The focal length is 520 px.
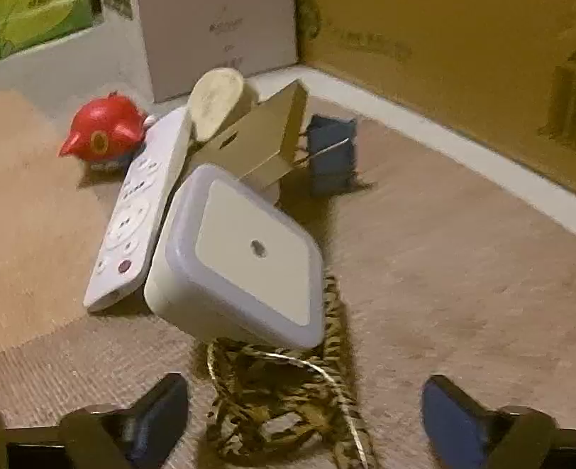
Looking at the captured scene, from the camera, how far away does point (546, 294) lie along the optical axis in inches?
8.31

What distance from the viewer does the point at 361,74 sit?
0.385 m

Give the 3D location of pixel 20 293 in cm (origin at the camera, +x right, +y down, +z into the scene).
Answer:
(-12.9, 2.7, 23.2)

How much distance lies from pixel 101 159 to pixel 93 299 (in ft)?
0.370

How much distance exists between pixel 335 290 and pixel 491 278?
71mm

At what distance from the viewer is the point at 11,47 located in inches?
22.40

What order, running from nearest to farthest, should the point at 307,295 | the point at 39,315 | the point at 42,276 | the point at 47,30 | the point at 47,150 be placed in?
the point at 307,295 < the point at 39,315 < the point at 42,276 < the point at 47,150 < the point at 47,30

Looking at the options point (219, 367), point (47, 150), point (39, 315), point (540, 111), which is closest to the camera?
point (219, 367)

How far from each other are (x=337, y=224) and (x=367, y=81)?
16.9 cm

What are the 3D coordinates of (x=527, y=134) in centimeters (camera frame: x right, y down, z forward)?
(13.7, -5.8, 28.1)

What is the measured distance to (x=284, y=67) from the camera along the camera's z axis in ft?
1.437

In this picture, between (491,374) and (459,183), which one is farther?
(459,183)

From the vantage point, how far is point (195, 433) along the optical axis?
172mm

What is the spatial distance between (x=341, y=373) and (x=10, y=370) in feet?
0.448

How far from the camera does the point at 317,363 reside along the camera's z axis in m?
0.169

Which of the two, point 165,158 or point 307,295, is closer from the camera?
point 307,295

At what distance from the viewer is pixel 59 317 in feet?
0.719

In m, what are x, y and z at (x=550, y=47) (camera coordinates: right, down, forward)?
(0.137, -0.100, 0.244)

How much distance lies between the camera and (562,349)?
0.611 ft

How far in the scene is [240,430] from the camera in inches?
6.21

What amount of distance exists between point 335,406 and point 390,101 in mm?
262

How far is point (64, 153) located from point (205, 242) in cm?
16.8

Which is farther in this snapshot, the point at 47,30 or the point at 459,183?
the point at 47,30
